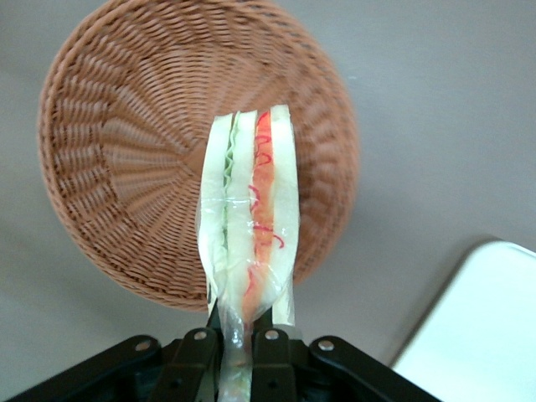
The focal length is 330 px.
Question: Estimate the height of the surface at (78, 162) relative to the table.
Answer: 3 cm

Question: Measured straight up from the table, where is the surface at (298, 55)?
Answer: 6 cm

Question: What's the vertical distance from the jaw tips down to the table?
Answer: 19 cm

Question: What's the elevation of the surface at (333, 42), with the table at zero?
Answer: 0 cm

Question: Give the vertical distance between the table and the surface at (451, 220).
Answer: 0 cm

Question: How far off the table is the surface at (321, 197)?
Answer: 3 cm

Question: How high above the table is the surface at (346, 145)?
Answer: 6 cm

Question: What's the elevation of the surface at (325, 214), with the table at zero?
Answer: 5 cm

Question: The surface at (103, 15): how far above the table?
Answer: 5 cm

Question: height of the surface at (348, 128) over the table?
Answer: 6 cm

